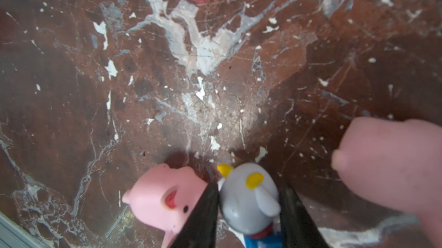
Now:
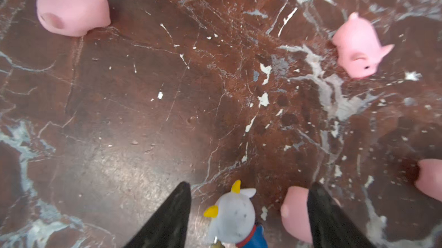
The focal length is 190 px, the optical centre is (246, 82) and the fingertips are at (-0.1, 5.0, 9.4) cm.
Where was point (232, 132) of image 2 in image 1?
[97, 111]
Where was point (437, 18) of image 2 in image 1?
out of view
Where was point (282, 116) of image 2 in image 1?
[135, 84]
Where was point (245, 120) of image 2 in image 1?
[103, 97]
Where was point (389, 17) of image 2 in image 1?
out of view
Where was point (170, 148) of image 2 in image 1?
[63, 133]
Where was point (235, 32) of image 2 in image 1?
out of view
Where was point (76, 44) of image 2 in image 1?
out of view
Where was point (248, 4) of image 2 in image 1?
out of view
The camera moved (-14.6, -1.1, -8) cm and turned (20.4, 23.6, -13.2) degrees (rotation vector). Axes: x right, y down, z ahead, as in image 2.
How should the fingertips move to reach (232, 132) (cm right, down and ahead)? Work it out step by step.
Same point in image 1: (97, 111)
Lens distortion: small
With the camera's turn undone = (97, 111) rotated by (-20.4, -23.6, 13.2) degrees = (-171, 155)
Shift in x = -171 - 232 = -403 px
Pixels from centre = -171 - 246 = -417 px
Depth = (focal length * move right - pixels from centre * move ahead) / shift = (190 * (-14.6) - (-417) * (-8)) / (-403) = (-2774 - 3336) / (-403) = -6110 / (-403) = 15.2 cm
Right of the camera: about -1.2 cm
Down from the camera: about 3.7 cm
From the fingertips = (right, down, depth) - fingertips = (-1.2, 3.7, 15.2) - (-0.1, 5.0, 9.4) = (-1.1, -1.3, 5.8) cm
Between the fingers? no
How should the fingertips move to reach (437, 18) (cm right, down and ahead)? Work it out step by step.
Same point in image 1: out of view, so can't triangulate
Depth by eye: about 19.1 cm
Right of the camera: about 19.3 cm
Down from the camera: about -6.1 cm
From the fingertips = (right, down, depth) - fingertips = (19.3, -6.1, 19.1) - (-0.1, 5.0, 9.4) = (19.4, -11.1, 9.7) cm
Between the fingers? no
